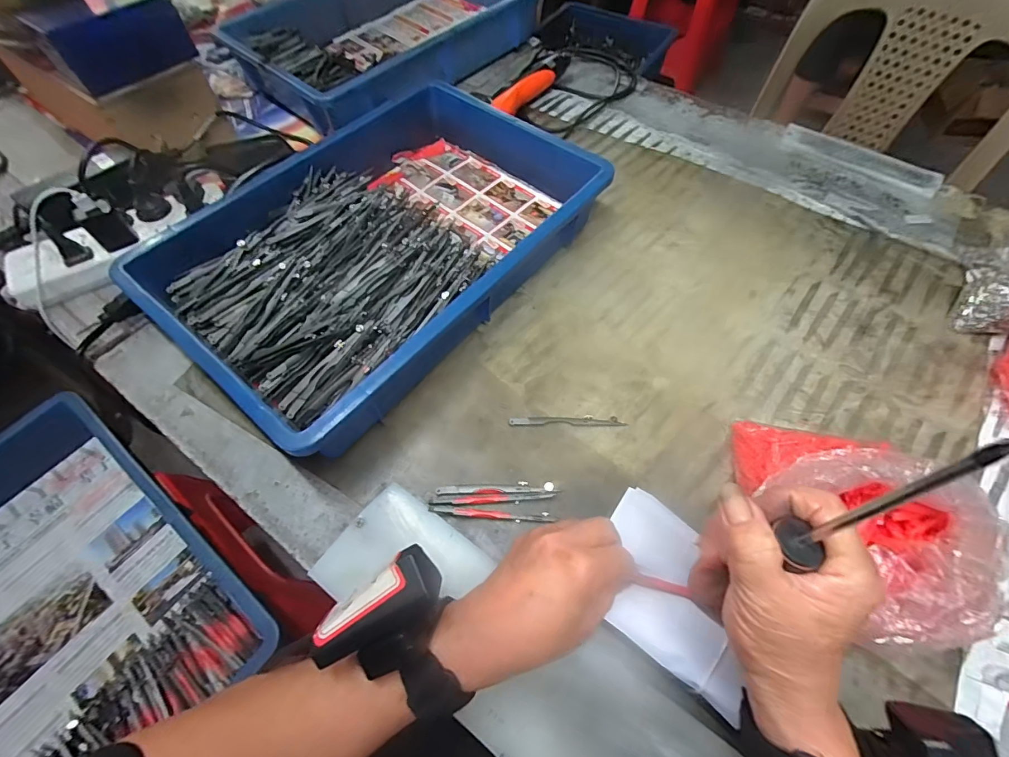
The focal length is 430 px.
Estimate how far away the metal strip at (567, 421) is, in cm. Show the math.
Edges: (507, 422), (623, 422)
Actual size ≈ 10.8 cm
Size in the image = 623 - 507 = 116 px
Depth = focal length × actual size / size in the image = 430 × 10.8 / 116 = 40.0 cm
